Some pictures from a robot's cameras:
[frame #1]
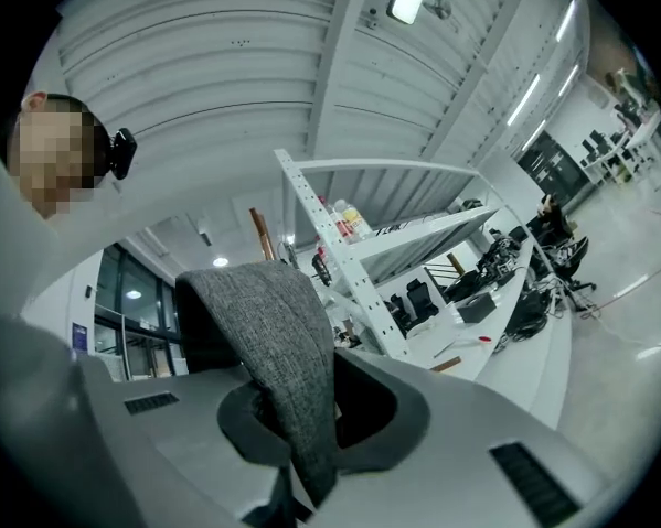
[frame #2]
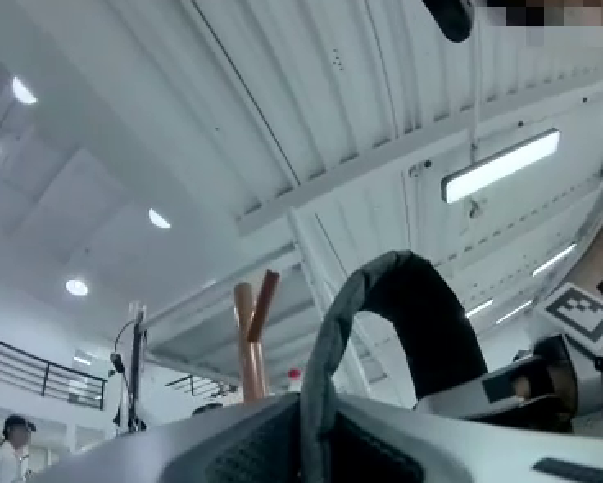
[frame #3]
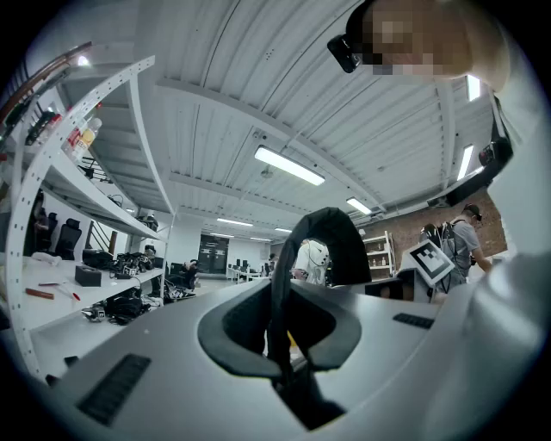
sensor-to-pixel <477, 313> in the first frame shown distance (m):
0.5
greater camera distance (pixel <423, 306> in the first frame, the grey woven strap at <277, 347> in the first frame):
pixel <423, 306> in the first frame
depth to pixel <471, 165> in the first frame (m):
2.8
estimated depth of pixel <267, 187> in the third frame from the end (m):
1.5
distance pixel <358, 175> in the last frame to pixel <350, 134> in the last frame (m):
1.1
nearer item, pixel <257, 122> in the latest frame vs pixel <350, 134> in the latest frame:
pixel <257, 122> in the latest frame
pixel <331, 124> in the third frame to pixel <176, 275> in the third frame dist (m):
4.7
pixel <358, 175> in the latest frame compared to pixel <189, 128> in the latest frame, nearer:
pixel <189, 128> in the latest frame
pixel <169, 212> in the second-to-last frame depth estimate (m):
1.3
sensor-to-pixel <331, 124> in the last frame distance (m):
1.4
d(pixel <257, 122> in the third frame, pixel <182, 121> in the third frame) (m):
1.1
